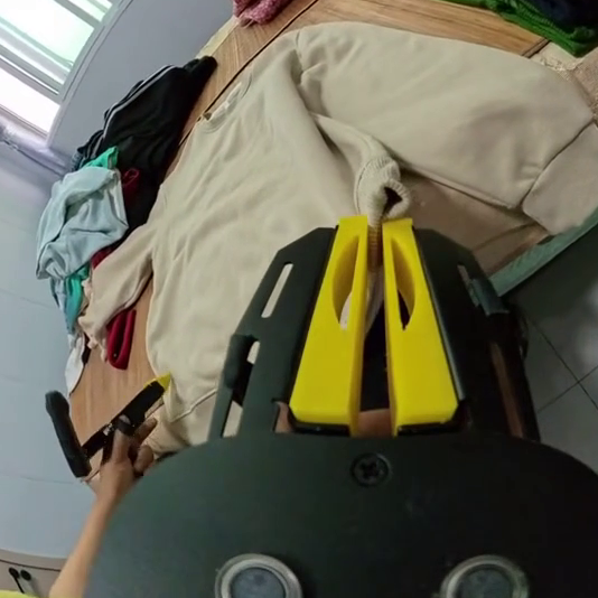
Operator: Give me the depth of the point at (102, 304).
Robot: 36.3 inches
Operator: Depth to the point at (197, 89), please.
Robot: 41.9 inches
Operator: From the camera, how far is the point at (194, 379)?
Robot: 21.2 inches
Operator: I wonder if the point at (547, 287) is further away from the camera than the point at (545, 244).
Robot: yes
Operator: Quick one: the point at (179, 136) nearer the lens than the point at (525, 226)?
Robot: no
